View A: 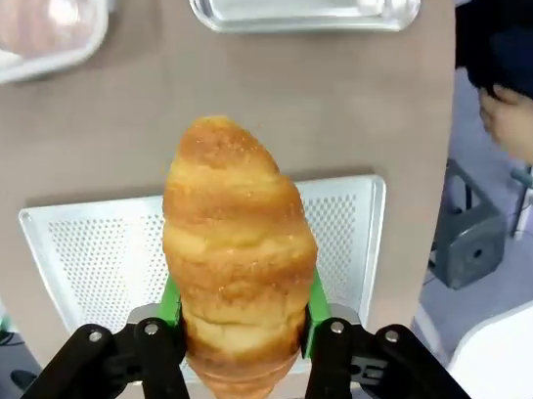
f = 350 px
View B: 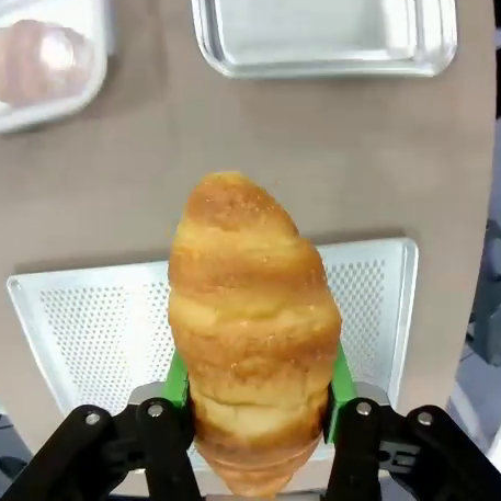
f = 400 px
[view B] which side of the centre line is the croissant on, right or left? left
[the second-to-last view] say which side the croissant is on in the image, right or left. left
